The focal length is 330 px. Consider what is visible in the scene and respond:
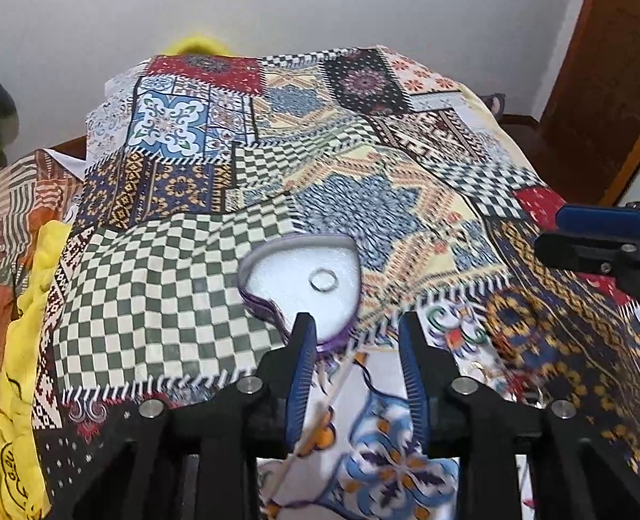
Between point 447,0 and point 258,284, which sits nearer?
point 258,284

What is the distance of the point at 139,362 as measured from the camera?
0.760ft

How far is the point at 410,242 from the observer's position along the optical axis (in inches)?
11.46

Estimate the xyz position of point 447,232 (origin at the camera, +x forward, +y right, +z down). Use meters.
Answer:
(0.282, 0.114, -0.024)

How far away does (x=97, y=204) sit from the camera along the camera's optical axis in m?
0.376

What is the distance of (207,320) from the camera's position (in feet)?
0.875

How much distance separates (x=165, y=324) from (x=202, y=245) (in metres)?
0.092

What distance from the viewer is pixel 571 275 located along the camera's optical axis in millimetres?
271

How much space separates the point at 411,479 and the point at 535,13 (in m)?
2.146

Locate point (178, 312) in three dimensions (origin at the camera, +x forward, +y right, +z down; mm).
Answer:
(266, -123, 46)

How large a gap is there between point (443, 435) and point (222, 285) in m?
0.249

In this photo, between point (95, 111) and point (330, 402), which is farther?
point (95, 111)

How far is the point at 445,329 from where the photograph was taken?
220 mm

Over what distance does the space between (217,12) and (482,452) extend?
1414 mm

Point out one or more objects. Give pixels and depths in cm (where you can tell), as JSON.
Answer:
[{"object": "patchwork bedspread", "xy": [184, 301], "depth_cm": 27.2}, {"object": "wooden door", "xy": [628, 42]}, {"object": "heart-shaped purple jewelry box", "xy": [298, 285], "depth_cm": 26.2}]

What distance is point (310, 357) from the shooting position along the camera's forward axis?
4.26 inches

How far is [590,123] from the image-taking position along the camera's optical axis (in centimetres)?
132.8

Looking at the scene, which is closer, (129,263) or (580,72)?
(129,263)
